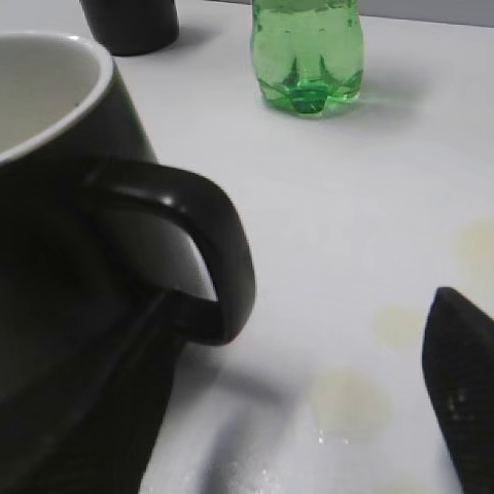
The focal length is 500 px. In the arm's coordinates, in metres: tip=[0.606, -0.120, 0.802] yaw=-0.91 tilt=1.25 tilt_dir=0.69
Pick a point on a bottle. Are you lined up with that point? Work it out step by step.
Bottle: at (308, 43)
Spot straight below the gripper: (310, 412)
Offset right in the picture ≈ 0.007 m
Offset up in the picture ≈ 0.168 m
Picture right, in the arm's axes = (cos(yaw), sin(yaw)) = (cos(-0.91), sin(-0.91)) = (0.614, -0.790)
Picture up, in the arm's axes = (-sin(yaw), cos(yaw)) = (0.790, 0.614)
Move = offset right × picture right + offset up × picture up = 0.007 × (0.614, -0.790) + 0.168 × (0.790, 0.614) = (0.137, 0.098) m
Target = tip + move = (0.606, -0.120) + (0.137, 0.098) = (0.743, -0.022) m
Length of the move = √(0.137² + 0.098²) = 0.168 m
Lined up (within 0.02 m)? 0.168 ≥ 0.02, so no
